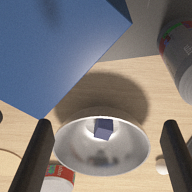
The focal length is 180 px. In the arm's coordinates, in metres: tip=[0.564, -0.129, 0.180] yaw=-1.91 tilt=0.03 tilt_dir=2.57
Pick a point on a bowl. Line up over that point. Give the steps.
Bowl: pixel (99, 152)
Where the gripper would land: (108, 36)
Offset right in the picture ~ -0.016 m
Offset up in the picture ~ -0.223 m
Picture right, in the arm's axes = (cos(yaw), sin(yaw)) = (cos(-1.91), sin(-1.91)) = (-0.333, -0.943)
Picture up, in the arm's axes = (-sin(yaw), cos(yaw)) = (0.943, -0.333)
Move = offset right * picture right + offset up * picture up = -0.016 * (-0.333, -0.943) + (-0.223) * (0.943, -0.333) = (-0.205, 0.089) m
New position = tip + move = (0.564, -0.129) + (-0.205, 0.089) = (0.359, -0.040) m
Distance to move = sqrt((-0.205)**2 + 0.089**2) = 0.223 m
Lined up before the move (within 0.02 m)? 0.223 >= 0.02, so no
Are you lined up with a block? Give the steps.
Block: pixel (103, 128)
Where the gripper would land: (108, 36)
Offset right in the picture ~ -0.006 m
Offset up in the picture ~ -0.144 m
Picture right, in the arm's axes = (cos(yaw), sin(yaw)) = (cos(-1.91), sin(-1.91)) = (-0.333, -0.943)
Picture up, in the arm's axes = (-sin(yaw), cos(yaw)) = (0.943, -0.333)
Move = offset right * picture right + offset up * picture up = -0.006 * (-0.333, -0.943) + (-0.144) * (0.943, -0.333) = (-0.134, 0.054) m
New position = tip + move = (0.564, -0.129) + (-0.134, 0.054) = (0.430, -0.075) m
Distance to move = sqrt((-0.134)**2 + 0.054**2) = 0.144 m
Lined up (within 0.02 m)? 0.144 >= 0.02, so no
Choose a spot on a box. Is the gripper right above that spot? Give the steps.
Box: pixel (38, 31)
Where the gripper would land: (108, 36)
Offset right in the picture ~ -0.054 m
Offset up in the picture ~ 0.040 m
Picture right, in the arm's axes = (cos(yaw), sin(yaw)) = (cos(-1.91), sin(-1.91)) = (-0.333, -0.943)
Picture up, in the arm's axes = (-sin(yaw), cos(yaw)) = (0.943, -0.333)
Move = offset right * picture right + offset up * picture up = -0.054 * (-0.333, -0.943) + 0.040 * (0.943, -0.333) = (0.056, 0.038) m
New position = tip + move = (0.564, -0.129) + (0.056, 0.038) = (0.620, -0.091) m
Distance to move = sqrt(0.056**2 + 0.038**2) = 0.068 m
Lined up (within 0.02 m)? 0.068 >= 0.02, so no
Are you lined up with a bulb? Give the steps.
Bulb: pixel (161, 166)
Where the gripper would land: (108, 36)
Offset right in the picture ~ 0.110 m
Offset up in the picture ~ -0.266 m
Picture right, in the arm's axes = (cos(yaw), sin(yaw)) = (cos(-1.91), sin(-1.91)) = (-0.333, -0.943)
Picture up, in the arm's axes = (-sin(yaw), cos(yaw)) = (0.943, -0.333)
Move = offset right * picture right + offset up * picture up = 0.110 * (-0.333, -0.943) + (-0.266) * (0.943, -0.333) = (-0.287, -0.015) m
New position = tip + move = (0.564, -0.129) + (-0.287, -0.015) = (0.277, -0.144) m
Distance to move = sqrt((-0.287)**2 + (-0.015)**2) = 0.287 m
Lined up (within 0.02 m)? 0.287 >= 0.02, so no
